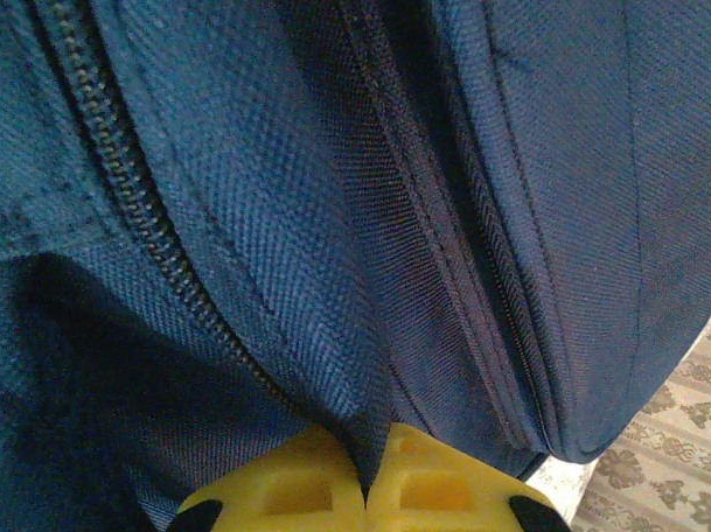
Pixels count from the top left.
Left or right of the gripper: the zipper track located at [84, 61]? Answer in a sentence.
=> For alignment with the zipper track located at [84, 61], the direction of travel is left.
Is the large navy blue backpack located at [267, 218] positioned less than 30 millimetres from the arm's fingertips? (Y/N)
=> N
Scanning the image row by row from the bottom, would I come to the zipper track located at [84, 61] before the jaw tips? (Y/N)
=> N.
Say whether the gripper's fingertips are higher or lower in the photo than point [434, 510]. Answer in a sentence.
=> In the photo, the gripper's fingertips appear higher than point [434, 510].
